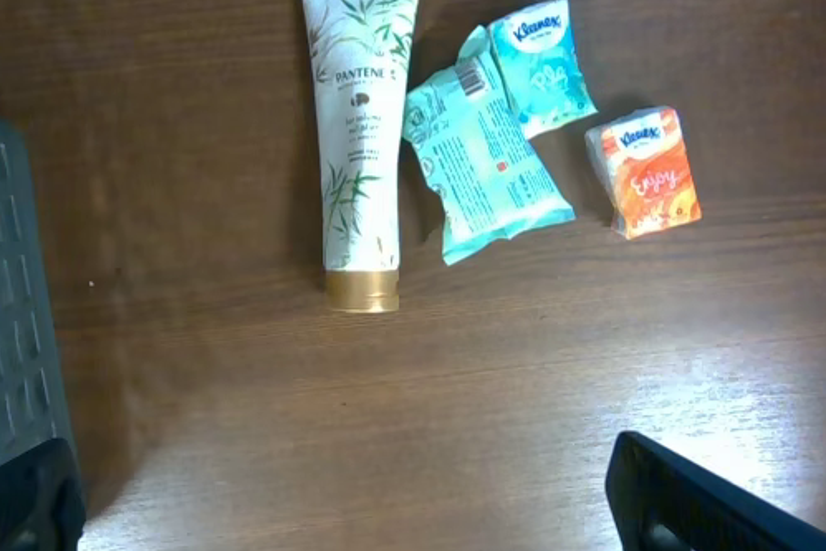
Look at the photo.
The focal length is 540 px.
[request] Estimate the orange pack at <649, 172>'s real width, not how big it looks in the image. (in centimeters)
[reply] 5.4 centimeters.
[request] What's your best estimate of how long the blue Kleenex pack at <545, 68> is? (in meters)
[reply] 0.072 meters.
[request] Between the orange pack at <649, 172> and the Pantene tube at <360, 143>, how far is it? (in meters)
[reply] 0.185 meters.
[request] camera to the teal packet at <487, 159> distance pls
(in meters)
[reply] 0.326 meters.
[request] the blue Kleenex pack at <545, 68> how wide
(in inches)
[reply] 1.8 inches.
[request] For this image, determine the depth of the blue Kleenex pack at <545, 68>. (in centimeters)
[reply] 32.3 centimeters.
